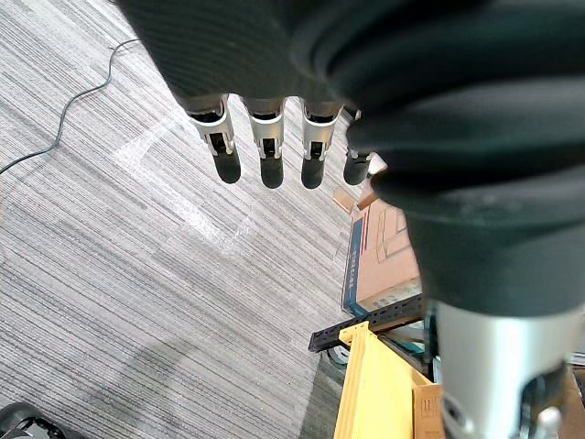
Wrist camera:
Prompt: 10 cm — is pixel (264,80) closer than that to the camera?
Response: yes

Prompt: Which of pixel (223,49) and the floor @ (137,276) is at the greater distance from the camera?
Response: the floor @ (137,276)

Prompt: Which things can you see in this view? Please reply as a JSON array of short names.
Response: ["robot hand", "carpeted floor", "dark cable", "cardboard box", "yellow object", "black bar with holes"]

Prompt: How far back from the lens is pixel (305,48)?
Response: 6.1 cm

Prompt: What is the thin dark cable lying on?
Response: The grey striped carpet

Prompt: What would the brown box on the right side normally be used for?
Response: Packing, storing or shipping things

